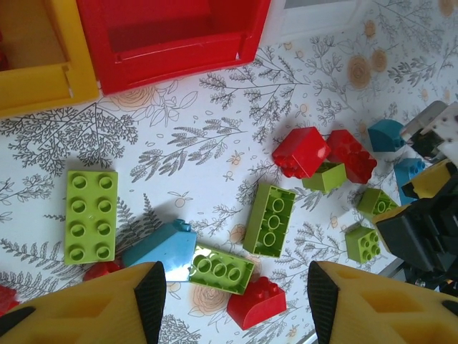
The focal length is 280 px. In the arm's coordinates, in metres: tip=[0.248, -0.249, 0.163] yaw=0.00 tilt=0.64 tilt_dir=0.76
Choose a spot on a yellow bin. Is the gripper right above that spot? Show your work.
Yellow bin: at (50, 74)
Going straight down, the gripper lands at: (148, 211)
Gap right in the image: about -0.061 m
Gap up in the image: about 0.088 m
Image right, in the arm's axes = (cos(yaw), sin(yaw)) = (cos(0.00), sin(0.00)) = (1.000, 0.000)
Image up, in the arm's axes = (-sin(yaw), cos(yaw)) = (0.000, 1.000)
Move = gap right * image right + gap up * image up = -0.061 * (1.000, 0.000) + 0.088 * (0.000, 1.000) = (-0.061, 0.088) m
New position = tip + move = (0.248, -0.249) + (-0.061, 0.088) = (0.187, -0.161) m
Distance to move = sqrt((-0.061)^2 + 0.088^2) = 0.107 m
Lined up (within 0.02 m)? 0.107 >= 0.02, so no
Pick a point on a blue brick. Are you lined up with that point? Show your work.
Blue brick: at (170, 245)
Going straight down, the gripper lands at: (148, 211)
Gap right in the image: about 0.009 m
Gap up in the image: about -0.021 m
Image right, in the arm's axes = (cos(yaw), sin(yaw)) = (cos(0.00), sin(0.00)) = (1.000, 0.000)
Image up, in the arm's axes = (-sin(yaw), cos(yaw)) = (0.000, 1.000)
Move = gap right * image right + gap up * image up = 0.009 * (1.000, 0.000) + (-0.021) * (0.000, 1.000) = (0.009, -0.021) m
New position = tip + move = (0.248, -0.249) + (0.009, -0.021) = (0.257, -0.270) m
Distance to move = sqrt(0.009^2 + (-0.021)^2) = 0.023 m
Lined up (within 0.02 m)? 0.023 >= 0.02, so no
